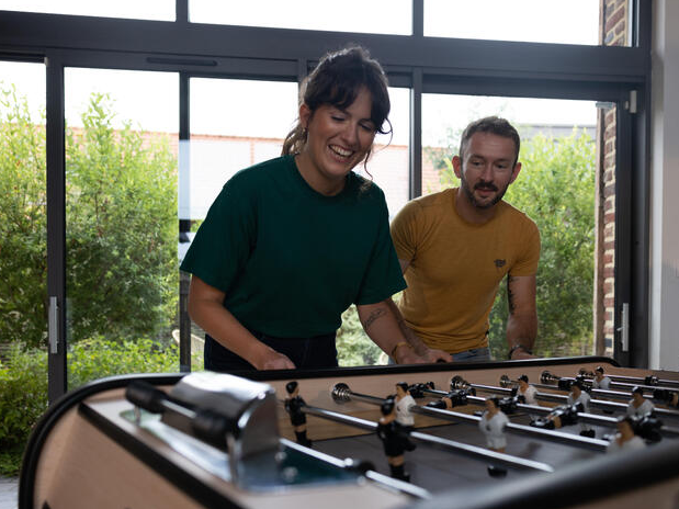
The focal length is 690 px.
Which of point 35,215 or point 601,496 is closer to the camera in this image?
point 601,496

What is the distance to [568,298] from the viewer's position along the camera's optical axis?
3753mm

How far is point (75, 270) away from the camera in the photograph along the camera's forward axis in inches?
131

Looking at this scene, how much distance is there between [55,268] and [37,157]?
149 cm

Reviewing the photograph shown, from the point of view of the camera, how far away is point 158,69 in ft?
11.1

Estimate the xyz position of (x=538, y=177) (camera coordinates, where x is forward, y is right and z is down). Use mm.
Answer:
(3783, 1093, -426)

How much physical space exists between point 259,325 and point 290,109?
1868 millimetres

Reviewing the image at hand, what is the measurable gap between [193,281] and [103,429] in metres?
0.74

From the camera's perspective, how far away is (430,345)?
257 centimetres

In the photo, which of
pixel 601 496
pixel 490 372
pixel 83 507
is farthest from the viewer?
pixel 490 372

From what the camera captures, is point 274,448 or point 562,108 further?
point 562,108

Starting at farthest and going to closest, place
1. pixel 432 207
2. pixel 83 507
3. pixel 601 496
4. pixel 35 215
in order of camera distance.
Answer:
pixel 35 215, pixel 432 207, pixel 83 507, pixel 601 496

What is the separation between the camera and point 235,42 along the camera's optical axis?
3391mm

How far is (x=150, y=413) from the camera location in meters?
1.02

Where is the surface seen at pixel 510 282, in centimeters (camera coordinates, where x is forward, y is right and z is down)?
(274, 68, 11)

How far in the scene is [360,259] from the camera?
1.97 m

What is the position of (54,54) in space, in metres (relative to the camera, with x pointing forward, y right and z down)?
(3.29, -1.32, -0.93)

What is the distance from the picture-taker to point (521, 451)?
1.24m

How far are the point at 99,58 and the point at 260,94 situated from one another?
76cm

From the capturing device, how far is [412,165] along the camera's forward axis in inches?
140

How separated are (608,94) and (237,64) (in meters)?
1.99

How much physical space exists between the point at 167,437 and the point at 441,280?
5.79ft
